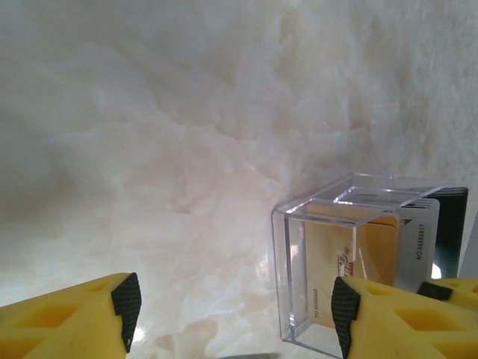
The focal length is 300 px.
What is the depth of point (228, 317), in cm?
17.6
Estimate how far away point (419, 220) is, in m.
0.18
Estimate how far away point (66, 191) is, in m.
0.11
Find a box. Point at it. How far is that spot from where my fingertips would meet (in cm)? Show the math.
Where the fingertips would meet: at (236, 289), depth ≈ 9.4 cm
Box: at (331, 232), depth ≈ 18.6 cm
Forward = object depth - fingertip depth = 18.6 - 9.4 = 9.2 cm
Right of the fingertips ≈ 6.1 cm
Down from the fingertips ≈ -0.3 cm
Straight-line distance = √(forward² + right² + down²) = √(9.2² + 6.1² + (-0.3)²) = 11.0 cm
